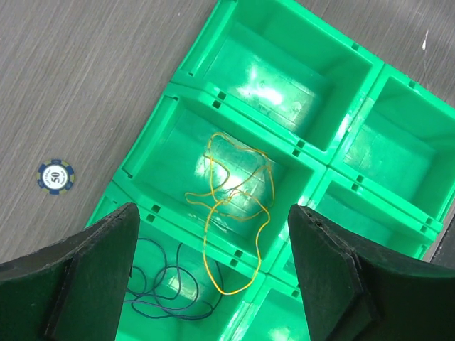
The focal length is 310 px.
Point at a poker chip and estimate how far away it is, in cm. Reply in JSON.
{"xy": [55, 175], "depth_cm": 34.4}
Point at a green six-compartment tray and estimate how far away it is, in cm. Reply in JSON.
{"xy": [371, 147], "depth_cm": 38.6}
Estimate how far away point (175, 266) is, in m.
0.353
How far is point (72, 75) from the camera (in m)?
0.345
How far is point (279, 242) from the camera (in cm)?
29.4
